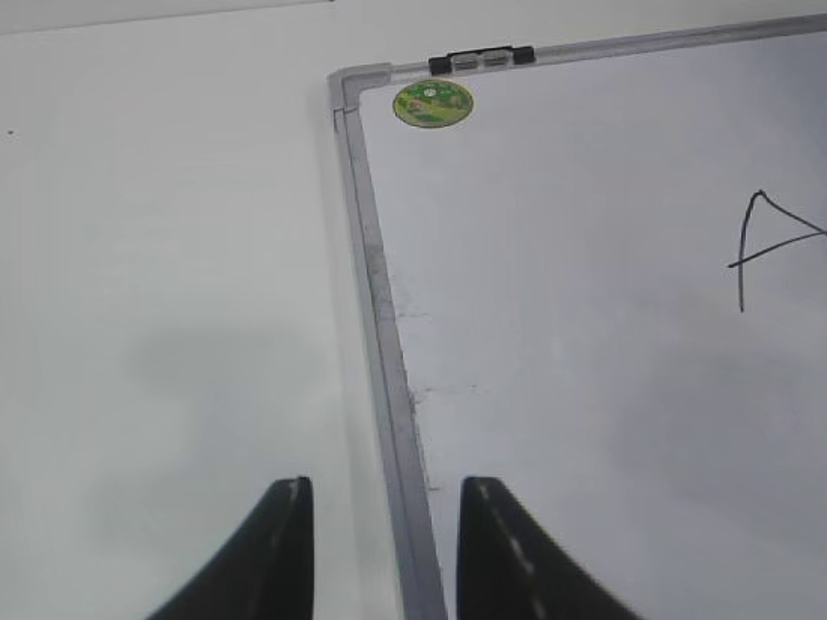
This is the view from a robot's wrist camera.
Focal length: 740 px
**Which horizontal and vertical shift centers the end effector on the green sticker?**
right: 34 mm and up: 41 mm

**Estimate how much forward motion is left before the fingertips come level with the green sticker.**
437 mm

